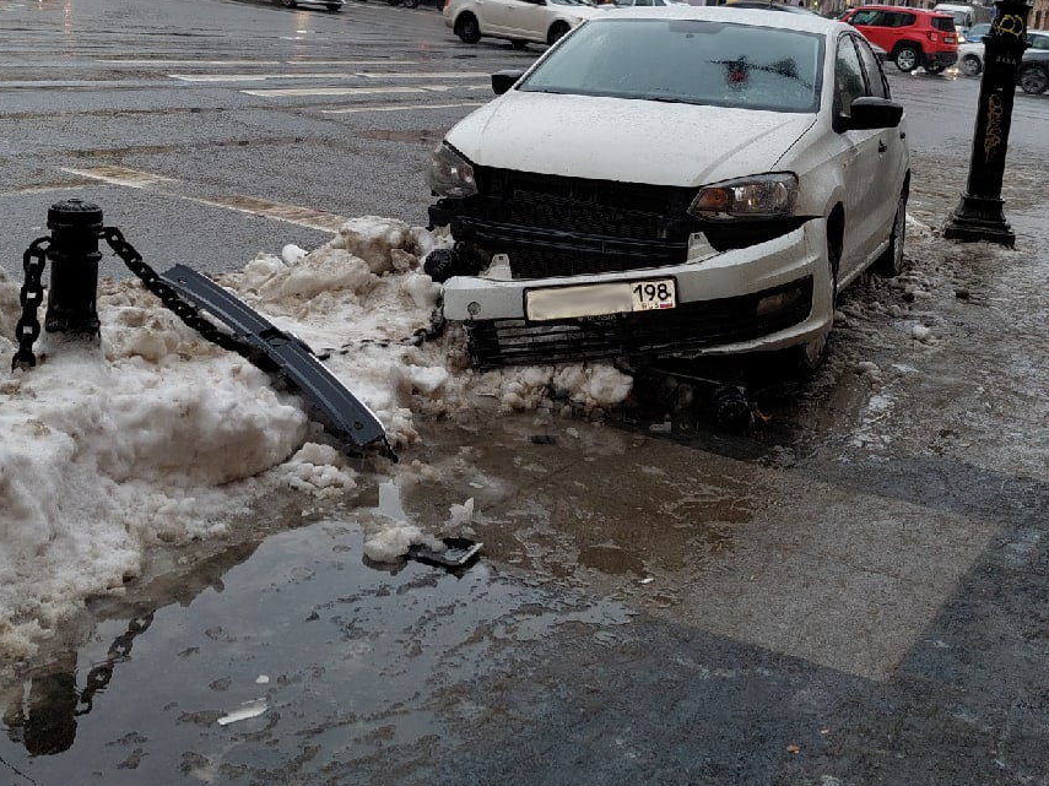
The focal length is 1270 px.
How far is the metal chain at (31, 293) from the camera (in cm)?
392.9
